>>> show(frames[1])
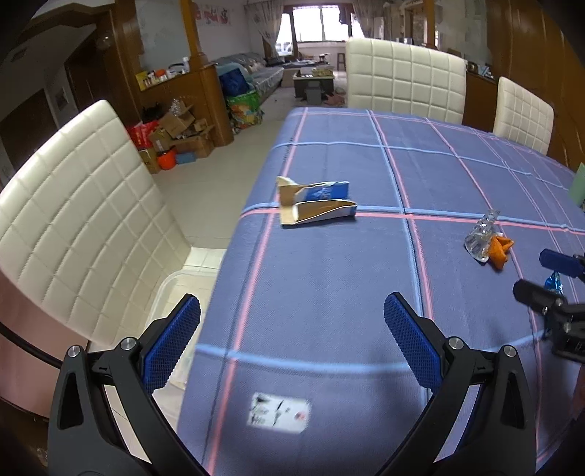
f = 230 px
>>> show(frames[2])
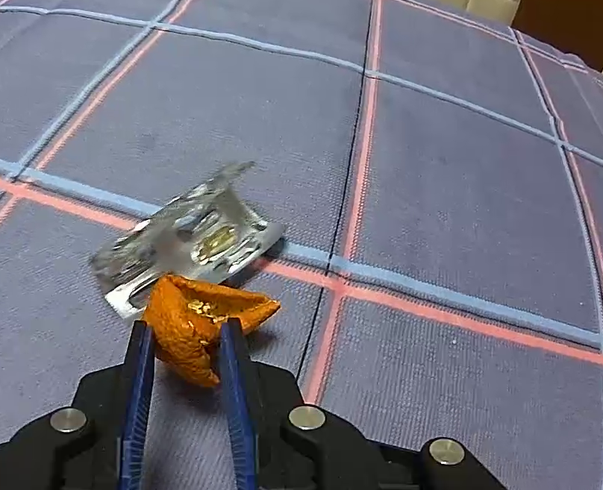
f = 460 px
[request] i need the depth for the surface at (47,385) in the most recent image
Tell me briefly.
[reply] It's 13.6 centimetres away.
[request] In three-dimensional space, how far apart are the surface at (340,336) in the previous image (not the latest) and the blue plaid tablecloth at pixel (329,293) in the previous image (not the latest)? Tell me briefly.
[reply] I'd say 4.0 centimetres.
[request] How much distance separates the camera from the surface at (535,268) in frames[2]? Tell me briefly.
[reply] Roughly 22.0 centimetres from the viewpoint.
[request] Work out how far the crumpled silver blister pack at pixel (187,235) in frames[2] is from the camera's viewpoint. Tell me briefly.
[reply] The crumpled silver blister pack at pixel (187,235) in frames[2] sits about 17.5 centimetres away.
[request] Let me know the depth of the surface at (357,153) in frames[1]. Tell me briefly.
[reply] Roughly 33.3 centimetres.
